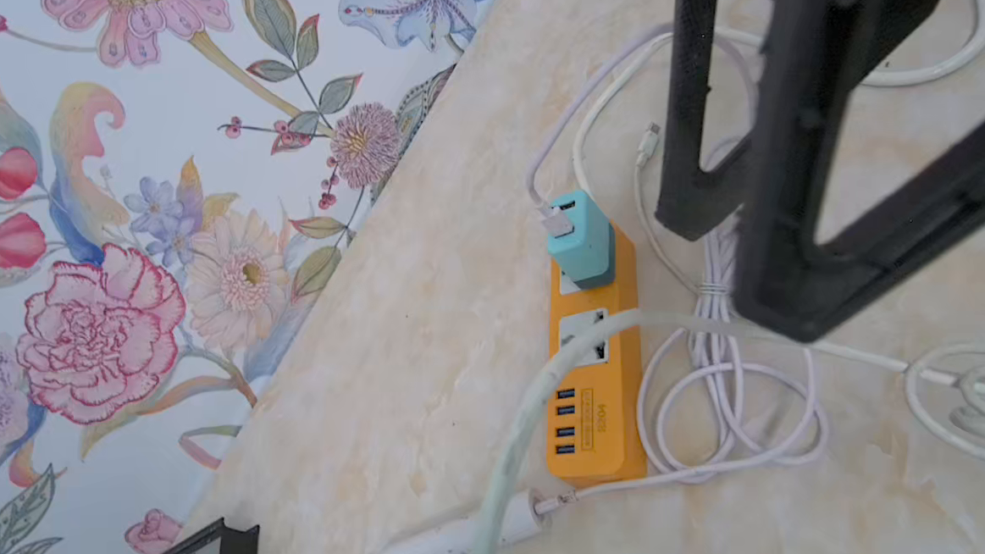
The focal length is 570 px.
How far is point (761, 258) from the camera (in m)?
0.084
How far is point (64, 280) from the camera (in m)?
0.494
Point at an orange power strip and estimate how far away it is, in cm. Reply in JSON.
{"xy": [597, 454], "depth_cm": 31.6}
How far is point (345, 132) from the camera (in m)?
0.620
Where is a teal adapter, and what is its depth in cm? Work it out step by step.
Location: (585, 249)
Opposite edges: (564, 197), (598, 286)
Apparent size = sqrt((598 - 564)^2 + (286 - 197)^2) = 95 px
Physical size ≈ 5.5 cm
Distance = focal length * physical size / apparent size = 570 * 5.5 / 95 = 33.0 cm
